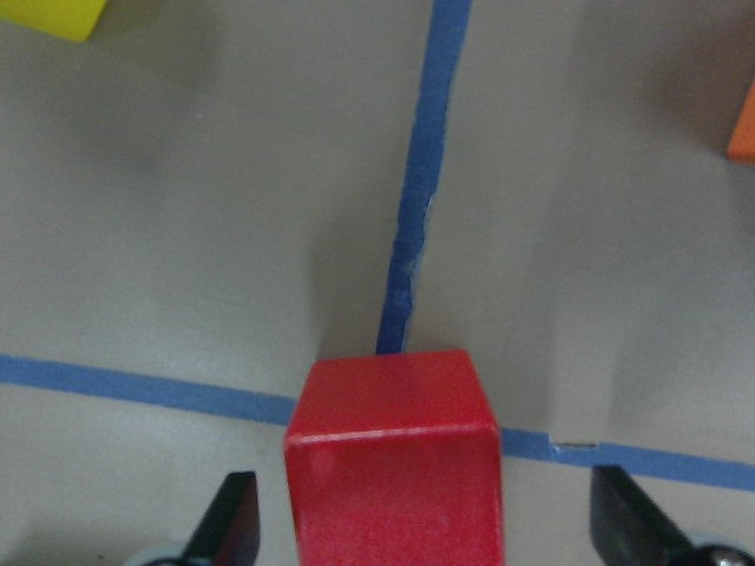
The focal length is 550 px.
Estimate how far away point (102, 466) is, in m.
0.182
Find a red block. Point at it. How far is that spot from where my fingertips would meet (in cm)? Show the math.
Where the fingertips would meet: pixel (420, 480), depth ≈ 16.0 cm
Red block: pixel (394, 442), depth ≈ 12.3 cm
Forward = object depth - fingertip depth = 12.3 - 16.0 = -3.7 cm
Right of the fingertips ≈ -0.8 cm
Down from the fingertips ≈ -2.2 cm
Distance = √(forward² + right² + down²) = √((-3.7)² + (-0.8)² + (-2.2)²) = 4.4 cm
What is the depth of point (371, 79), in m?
0.151
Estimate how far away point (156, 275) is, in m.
0.166
